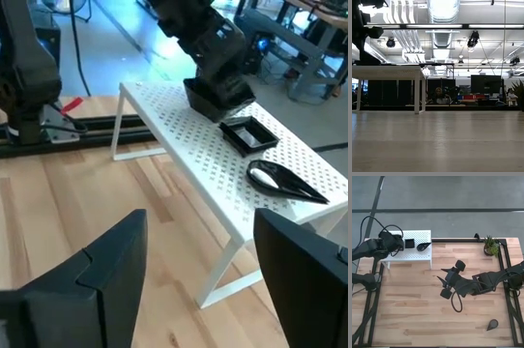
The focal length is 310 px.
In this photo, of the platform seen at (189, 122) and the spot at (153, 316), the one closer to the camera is the spot at (153, 316).
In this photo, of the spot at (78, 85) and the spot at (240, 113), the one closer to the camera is the spot at (240, 113).
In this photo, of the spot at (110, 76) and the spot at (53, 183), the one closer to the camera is the spot at (53, 183).
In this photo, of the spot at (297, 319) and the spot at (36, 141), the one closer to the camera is the spot at (297, 319).
